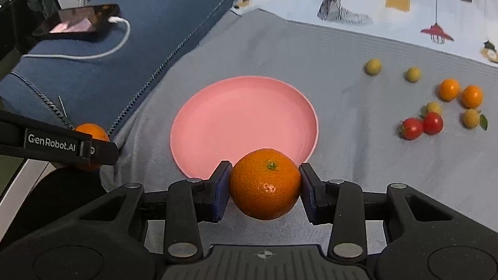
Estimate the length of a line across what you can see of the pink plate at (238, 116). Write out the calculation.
Actual span ≈ 20.3 cm
Edge pixels: (170, 136), (315, 113)
Apparent span = √((315 − 170)² + (136 − 113)²) = 147 px
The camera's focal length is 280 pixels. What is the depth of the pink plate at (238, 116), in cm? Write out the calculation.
Distance = focal length × actual span / apparent span = 280 × 20.3 / 147 = 38.7 cm
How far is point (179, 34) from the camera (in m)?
0.507
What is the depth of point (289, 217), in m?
0.304
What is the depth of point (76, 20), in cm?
35.2
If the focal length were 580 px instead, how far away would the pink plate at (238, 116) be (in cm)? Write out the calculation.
Distance = focal length × actual span / apparent span = 580 × 20.3 / 147 = 80.1 cm
